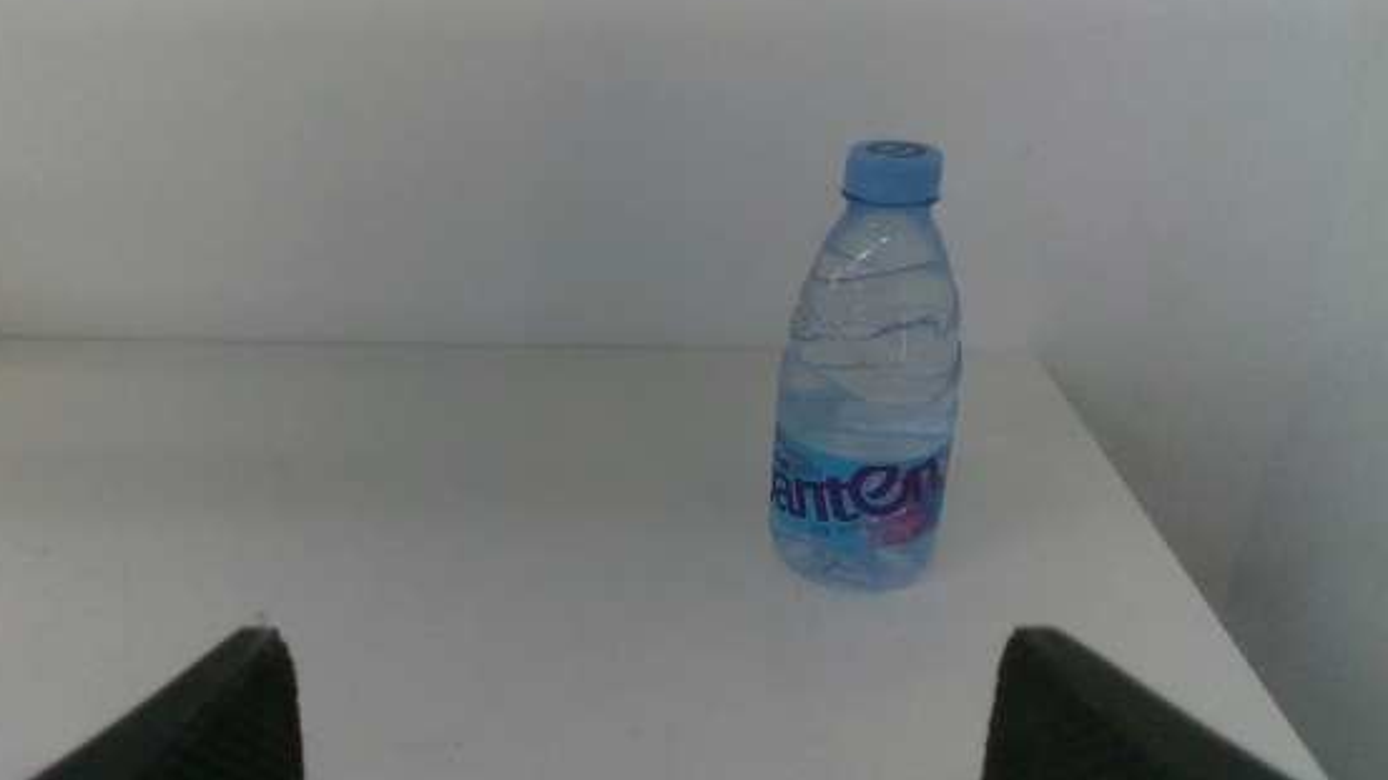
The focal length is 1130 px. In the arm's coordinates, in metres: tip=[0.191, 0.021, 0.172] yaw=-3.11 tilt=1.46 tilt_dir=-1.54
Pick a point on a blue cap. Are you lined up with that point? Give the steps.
Blue cap: pixel (894, 169)
Going straight down, the gripper lands: below the picture
Gap right in the picture ≈ 0.095 m
Gap up in the picture ≈ 0.283 m
Picture right, in the arm's axes = (cos(yaw), sin(yaw)) = (cos(-3.11), sin(-3.11)) = (-1.000, -0.032)
Picture up, in the arm's axes = (-sin(yaw), cos(yaw)) = (0.032, -1.000)
Move = gap right · picture right + gap up · picture up = 0.095 · (-1.000, -0.032) + 0.283 · (0.032, -1.000) = (-0.086, -0.286) m
New position = tip + move = (0.191, 0.021) + (-0.086, -0.286) = (0.105, -0.265) m
Distance to move = √((-0.086)² + (-0.286)²) = 0.299 m
Lined up (within 0.02 m)? 0.299 ≥ 0.02, so no
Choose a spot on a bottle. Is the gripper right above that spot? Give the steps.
Bottle: pixel (867, 402)
Going straight down, the gripper lands: below the picture
Gap right in the picture ≈ 0.095 m
Gap up in the picture ≈ 0.275 m
Picture right, in the arm's axes = (cos(yaw), sin(yaw)) = (cos(-3.11), sin(-3.11)) = (-1.000, -0.032)
Picture up, in the arm's axes = (-sin(yaw), cos(yaw)) = (0.032, -1.000)
Move = gap right · picture right + gap up · picture up = 0.095 · (-1.000, -0.032) + 0.275 · (0.032, -1.000) = (-0.086, -0.278) m
New position = tip + move = (0.191, 0.021) + (-0.086, -0.278) = (0.105, -0.257) m
Distance to move = √((-0.086)² + (-0.278)²) = 0.291 m
Lined up (within 0.02 m)? 0.291 ≥ 0.02, so no
